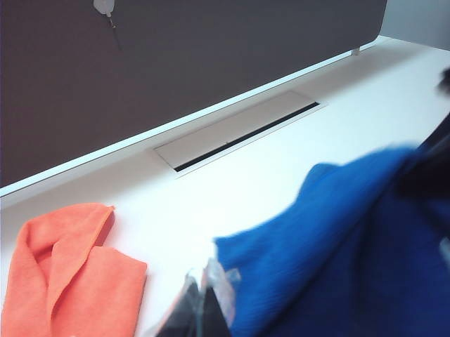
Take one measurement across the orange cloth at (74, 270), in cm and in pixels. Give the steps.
True span ≈ 16.4 cm
Edges: (10, 270), (145, 270)
Span in pixels = 145 − 10 = 135 px
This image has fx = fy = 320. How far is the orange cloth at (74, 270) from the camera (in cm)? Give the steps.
Distance from the camera = focal length × true span / span in pixels = 320 × 16.4 / 135 = 38.9 cm
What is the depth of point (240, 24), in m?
0.636
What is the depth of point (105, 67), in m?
0.516
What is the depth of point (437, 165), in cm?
17.5
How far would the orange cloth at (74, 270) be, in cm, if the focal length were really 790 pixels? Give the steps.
Distance from the camera = focal length × true span / span in pixels = 790 × 16.4 / 135 = 96.0 cm
